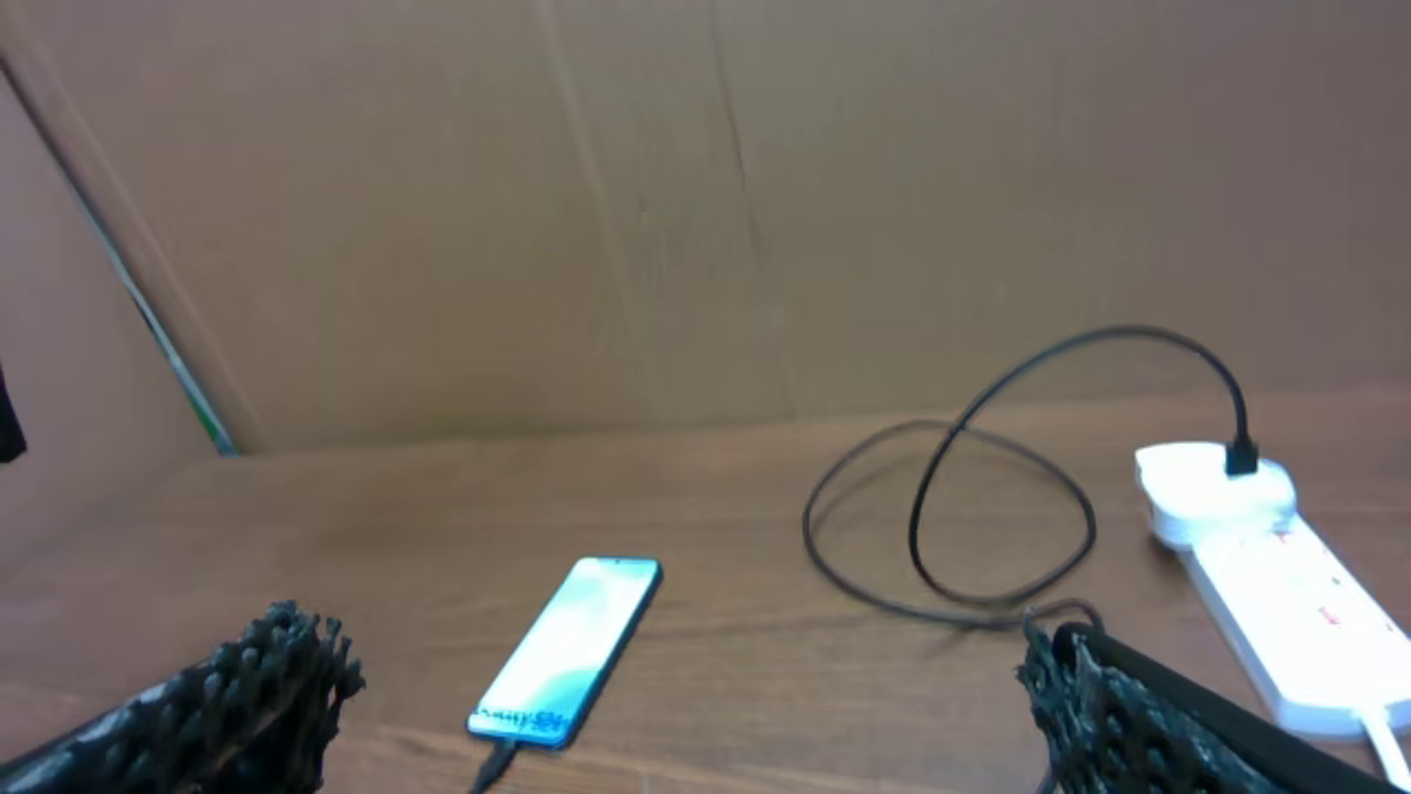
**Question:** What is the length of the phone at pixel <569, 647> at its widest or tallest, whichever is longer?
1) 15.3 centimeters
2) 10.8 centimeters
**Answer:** 1

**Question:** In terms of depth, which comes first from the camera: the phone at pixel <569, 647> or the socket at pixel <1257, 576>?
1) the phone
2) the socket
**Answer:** 2

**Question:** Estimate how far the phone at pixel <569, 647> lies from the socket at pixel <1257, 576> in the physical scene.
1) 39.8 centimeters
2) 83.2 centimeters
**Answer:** 1

